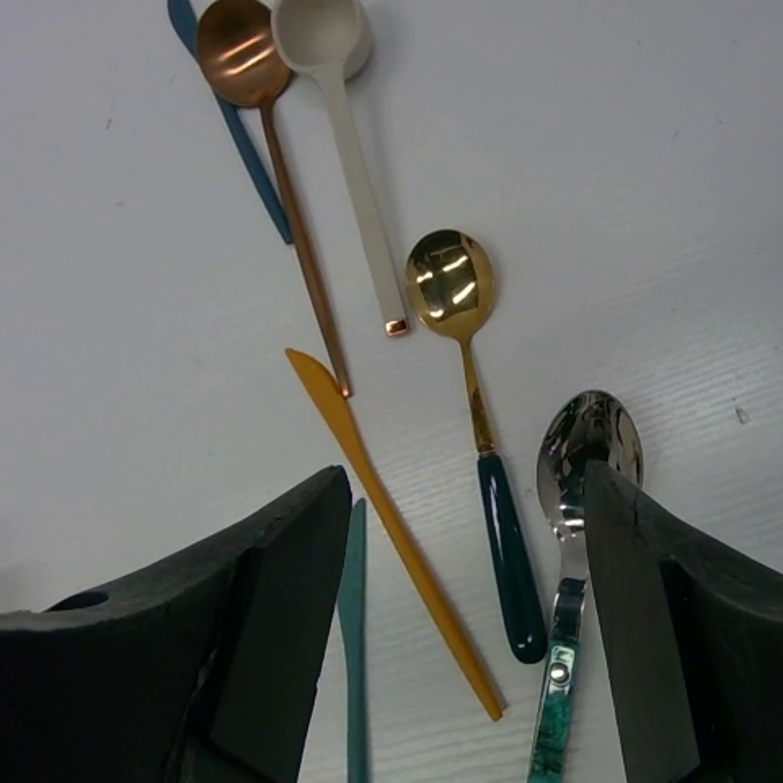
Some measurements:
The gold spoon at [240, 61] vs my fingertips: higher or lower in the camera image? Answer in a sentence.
The gold spoon at [240, 61] is higher in the camera image.

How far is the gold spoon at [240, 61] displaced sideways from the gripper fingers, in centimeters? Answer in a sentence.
Centering the tool tip on the gold spoon at [240, 61] calls for a sideways translation of 11.6 cm left.

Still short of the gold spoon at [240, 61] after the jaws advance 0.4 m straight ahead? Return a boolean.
false

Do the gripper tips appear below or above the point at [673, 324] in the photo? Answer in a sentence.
In the photo, the gripper tips are below the point at [673, 324].

